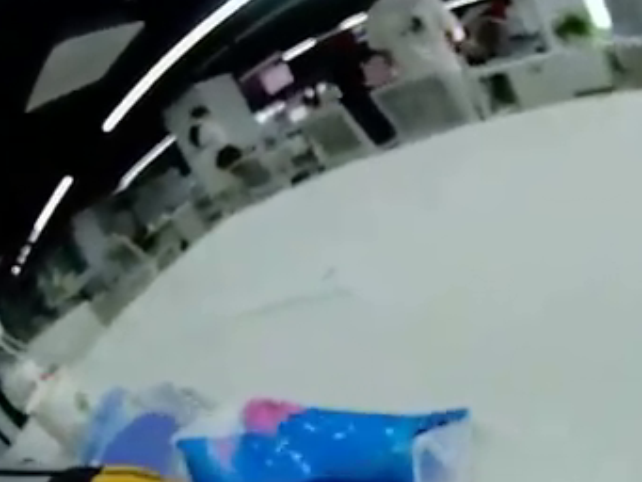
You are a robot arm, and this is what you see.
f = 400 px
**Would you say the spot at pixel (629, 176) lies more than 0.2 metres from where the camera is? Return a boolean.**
True

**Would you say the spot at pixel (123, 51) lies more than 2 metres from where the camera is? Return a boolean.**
True

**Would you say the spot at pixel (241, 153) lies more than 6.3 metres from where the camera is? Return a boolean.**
False

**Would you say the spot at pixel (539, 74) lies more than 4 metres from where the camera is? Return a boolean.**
False

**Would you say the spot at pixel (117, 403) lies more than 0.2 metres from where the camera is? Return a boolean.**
True

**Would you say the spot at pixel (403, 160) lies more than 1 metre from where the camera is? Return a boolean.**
False

